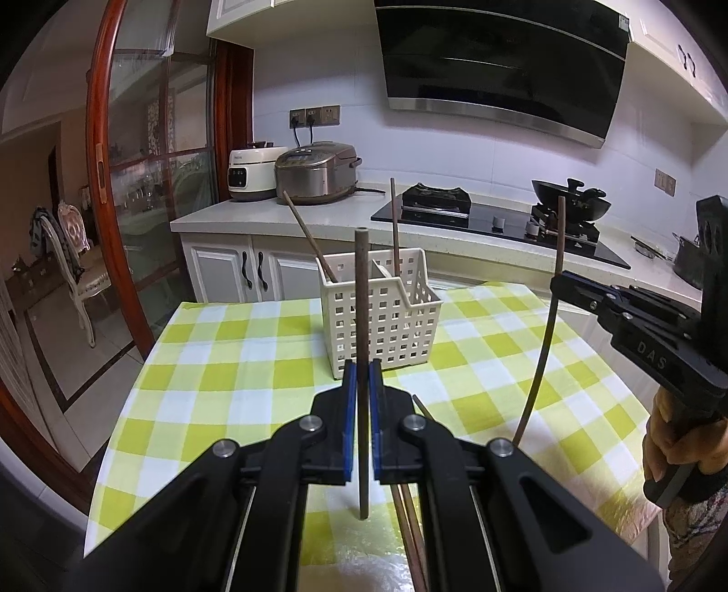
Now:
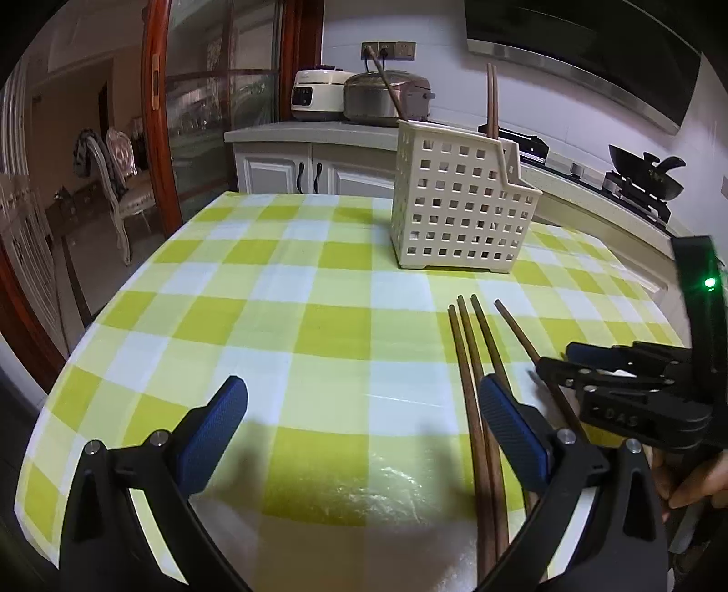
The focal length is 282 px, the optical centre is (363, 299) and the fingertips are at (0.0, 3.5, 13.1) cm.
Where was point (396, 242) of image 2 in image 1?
[329, 356]
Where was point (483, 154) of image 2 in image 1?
[386, 290]
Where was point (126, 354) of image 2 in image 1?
[147, 474]
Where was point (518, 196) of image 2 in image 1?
[422, 310]
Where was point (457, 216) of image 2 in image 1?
[373, 338]
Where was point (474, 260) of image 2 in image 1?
[394, 362]
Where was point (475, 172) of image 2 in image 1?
[381, 305]
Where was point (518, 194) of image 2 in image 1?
[422, 309]
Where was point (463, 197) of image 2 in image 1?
[375, 324]
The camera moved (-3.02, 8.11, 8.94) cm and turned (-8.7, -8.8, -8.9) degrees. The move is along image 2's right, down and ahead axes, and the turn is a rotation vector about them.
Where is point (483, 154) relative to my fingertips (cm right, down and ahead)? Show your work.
In image 1: (386, 290)
Lens distortion: too large to triangulate
Depth by eye ≈ 21.1 cm
Right of the camera ≈ 10.8 cm
Down from the camera ≈ -13.0 cm
From the fingertips = (right, down, depth) - fingertips = (10.8, -13.0, 21.1) - (0.0, 3.5, 13.1) = (10.8, -16.5, 8.0) cm
Would closing now pinch that exact spot? no
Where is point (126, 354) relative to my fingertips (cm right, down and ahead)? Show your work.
In image 1: (147, 474)
Lens distortion: too large to triangulate
Depth by eye ≈ 17.8 cm
Right of the camera ≈ -20.8 cm
Down from the camera ≈ 4.7 cm
From the fingertips = (right, down, depth) - fingertips = (-20.8, 4.7, 17.8) - (0.0, 3.5, 13.1) = (-20.8, 1.2, 4.7) cm
Would closing now pinch that exact spot? no
